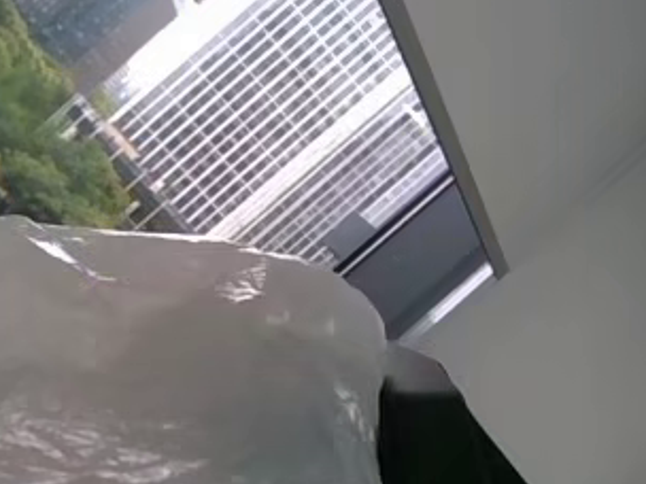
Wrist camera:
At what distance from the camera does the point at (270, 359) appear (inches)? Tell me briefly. About 2.8 inches.
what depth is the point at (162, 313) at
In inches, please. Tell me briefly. The point at (162, 313) sits about 2.9 inches away.
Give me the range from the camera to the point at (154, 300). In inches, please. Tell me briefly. It's roughly 3.0 inches from the lens.
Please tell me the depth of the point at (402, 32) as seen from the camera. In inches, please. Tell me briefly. I'd say 48.7 inches.
